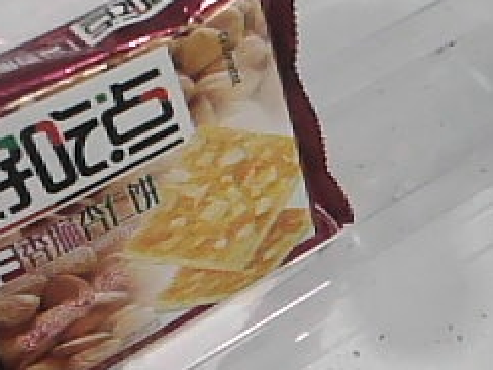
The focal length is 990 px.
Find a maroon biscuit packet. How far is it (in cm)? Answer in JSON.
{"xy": [93, 182], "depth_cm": 30.6}
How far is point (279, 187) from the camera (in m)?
0.355
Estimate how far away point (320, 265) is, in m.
0.400
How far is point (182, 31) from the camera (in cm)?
30.0
